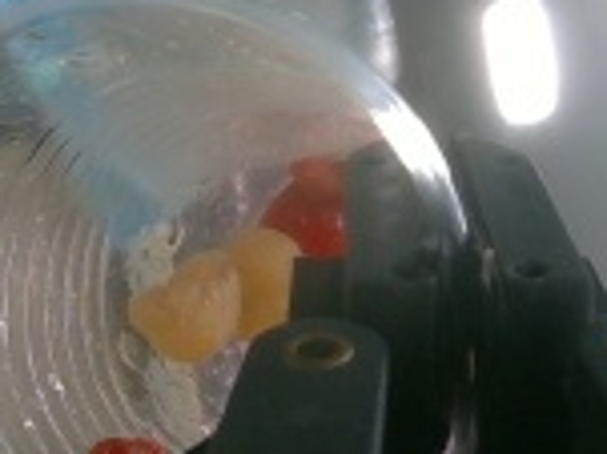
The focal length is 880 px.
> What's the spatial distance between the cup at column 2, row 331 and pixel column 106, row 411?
2.2 cm.
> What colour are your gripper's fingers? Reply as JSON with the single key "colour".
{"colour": "dark grey"}
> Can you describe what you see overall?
I'm looking into a see-through container with ridged sides, and my gripper is at its rim on the right. Inside are some small, rounded, shiny pieces that could be sweets or little fruits. The picture is blurry, with a bright patch of light on a grey surface in the upper right.
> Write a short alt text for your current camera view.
Dark gripper fingers at the rim of a clear, ridged container with small yellow and red items inside.
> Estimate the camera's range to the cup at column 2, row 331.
15.1 cm.
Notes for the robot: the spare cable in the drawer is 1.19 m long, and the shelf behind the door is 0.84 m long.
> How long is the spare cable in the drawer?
1.19 m
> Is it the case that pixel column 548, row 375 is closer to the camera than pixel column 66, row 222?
Yes.
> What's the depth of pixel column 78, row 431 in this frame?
15.1 cm.
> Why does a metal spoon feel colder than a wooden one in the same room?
Metal conducts heat away from your hand faster than wood does, so it feels colder even at the same temperature.
